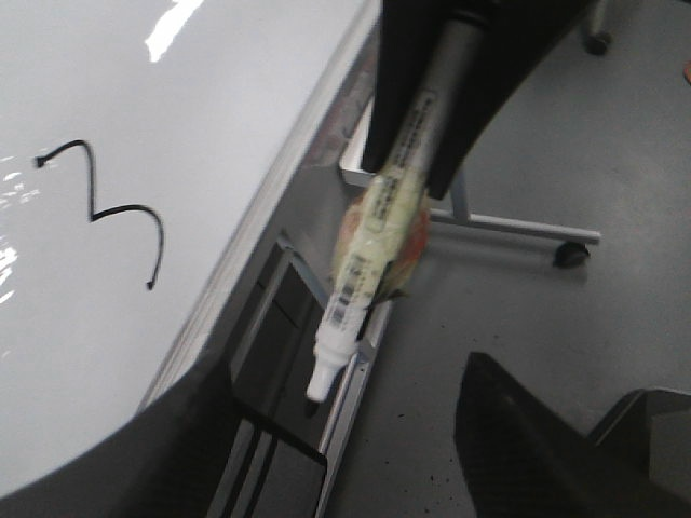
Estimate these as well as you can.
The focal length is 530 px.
**Question for the scene: gripper goes 7 centimetres ahead in its facing direction — is the marker at column 373, row 248 still beyond it? Reply YES or NO.**
NO.

**camera view, up or down, to get the fingers pointed at the marker at column 373, row 248**
Up in the wrist-cam view.

**sideways move needed to align with the marker at column 373, row 248?**
0.9 centimetres right.

